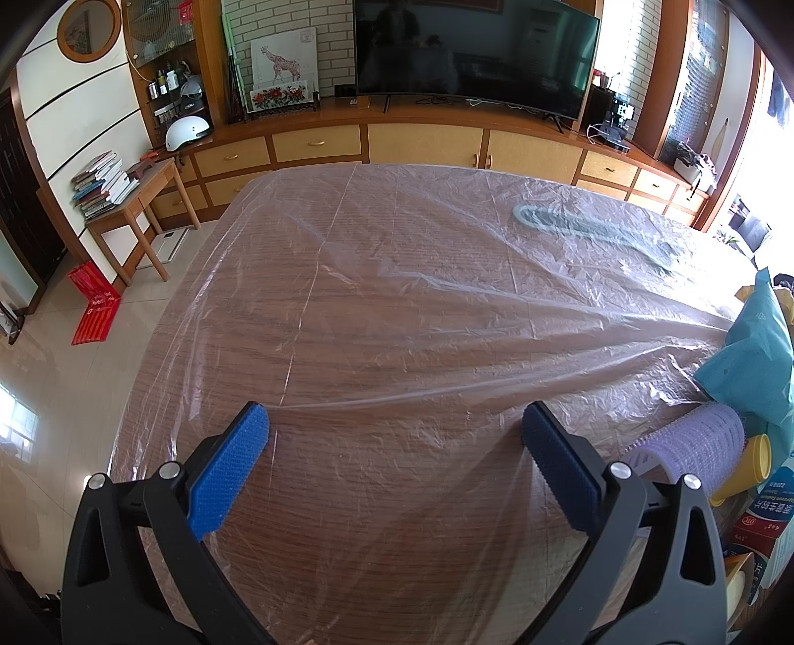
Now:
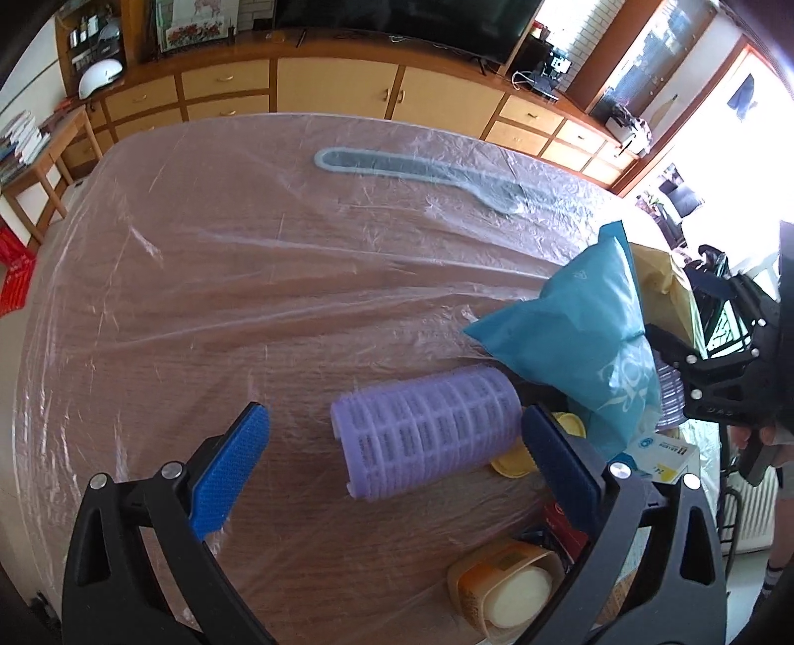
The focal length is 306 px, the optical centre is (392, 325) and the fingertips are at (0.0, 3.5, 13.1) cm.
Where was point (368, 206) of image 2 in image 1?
[581, 265]
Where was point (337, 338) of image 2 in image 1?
[596, 393]
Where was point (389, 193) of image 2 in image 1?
[590, 253]
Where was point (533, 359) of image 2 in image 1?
[741, 392]
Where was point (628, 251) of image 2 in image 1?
[774, 293]
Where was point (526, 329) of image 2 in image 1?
[737, 366]
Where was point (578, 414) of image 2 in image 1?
[767, 433]
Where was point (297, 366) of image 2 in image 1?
[573, 425]
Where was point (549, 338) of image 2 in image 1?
[752, 371]
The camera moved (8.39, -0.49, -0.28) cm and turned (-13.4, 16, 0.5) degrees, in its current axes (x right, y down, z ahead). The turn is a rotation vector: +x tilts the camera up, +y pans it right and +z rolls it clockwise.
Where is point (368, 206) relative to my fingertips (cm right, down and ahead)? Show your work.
In image 1: (581, 265)
Lens distortion: too large to triangulate
Estimated depth ≈ 17.6 cm
Right of the camera ≈ -1.5 cm
Down from the camera ≈ -7.2 cm
From the fingertips = (right, down, depth) − fingertips = (-1.5, -7.2, 17.6) − (0.0, 3.5, 13.1) = (-1.5, -10.7, 4.5) cm
Between the fingers? no
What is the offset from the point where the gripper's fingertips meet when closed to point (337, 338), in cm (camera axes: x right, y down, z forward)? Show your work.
In image 1: (596, 393)
Lens distortion: too large to triangulate
Estimated depth ≈ 14.1 cm
Right of the camera = (x − centre x) × depth / focal length = (337 − 392) × 14.1 / 306 = -2.5 cm
Down from the camera = (y − centre y) × depth / focal length = (338 − 325) × 14.1 / 306 = 0.6 cm
From the fingertips = (right, down, depth) − fingertips = (-2.5, 0.6, 14.1) − (0.0, 3.5, 13.1) = (-2.5, -2.9, 1.0) cm
Between the fingers? no
